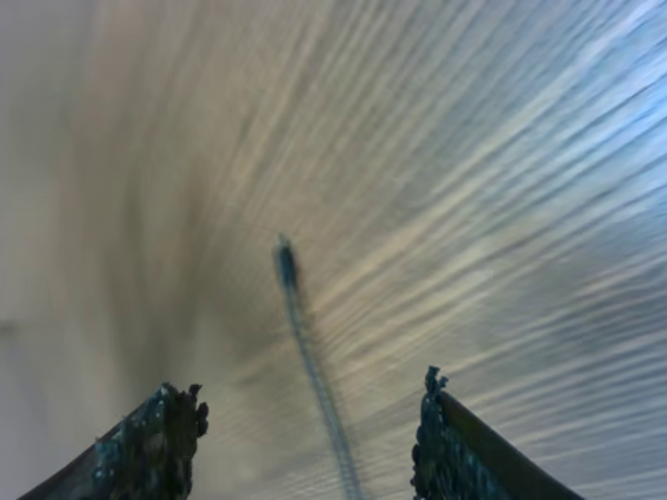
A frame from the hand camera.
**From the camera's point of view, is the point at (152, 354) more than 21 centimetres away?**
yes

**From the camera's point of view, is the point at (381, 371) more than 10 centimetres away?**
yes

**From the camera's point of view, is the point at (393, 82) more than 30 centimetres away?**
no

**From the camera's point of view, is the point at (199, 461) more than 100 centimetres away?**
no

**From the camera's point of view, is the point at (438, 359) more than 30 centimetres away?**
no

